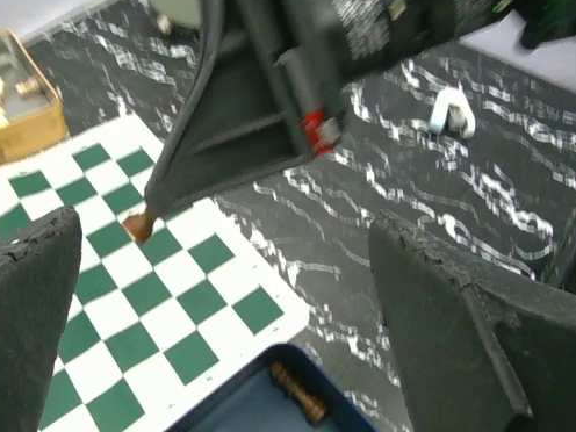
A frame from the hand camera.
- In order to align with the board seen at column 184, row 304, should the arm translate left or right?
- Left.
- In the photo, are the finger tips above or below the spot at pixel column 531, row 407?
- Above.
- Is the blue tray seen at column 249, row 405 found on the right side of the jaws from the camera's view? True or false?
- True.
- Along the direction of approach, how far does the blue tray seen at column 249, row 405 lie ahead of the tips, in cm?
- Roughly 2.3 cm.
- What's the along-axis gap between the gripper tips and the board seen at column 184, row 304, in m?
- Roughly 0.111 m.
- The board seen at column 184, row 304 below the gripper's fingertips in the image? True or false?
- True.
